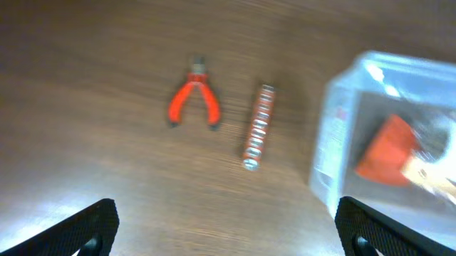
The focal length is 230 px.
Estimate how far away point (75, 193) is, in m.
0.33
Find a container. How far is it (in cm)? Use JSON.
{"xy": [401, 85], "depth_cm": 29.4}
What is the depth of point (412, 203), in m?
0.34
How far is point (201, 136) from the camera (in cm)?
33.5
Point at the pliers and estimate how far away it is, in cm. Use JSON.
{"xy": [197, 77], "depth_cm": 33.1}
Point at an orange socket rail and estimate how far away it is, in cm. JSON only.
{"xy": [263, 105], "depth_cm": 32.8}
